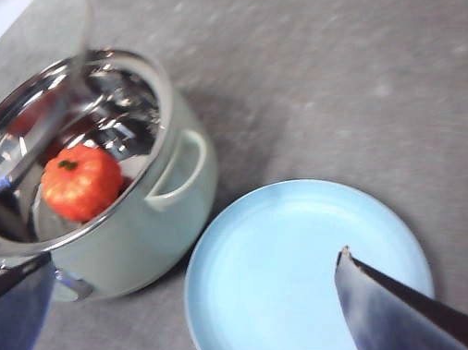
**What lateral correction lines the TCP up with the blue plate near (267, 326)?**
Right by 6.2 cm.

**Compute the up-down displacement of the blue plate from the gripper's pointing axis in the gripper frame.**
Down by 17.1 cm.

**Compute the depth of the blue plate in camera coordinates.**
35.6 cm.

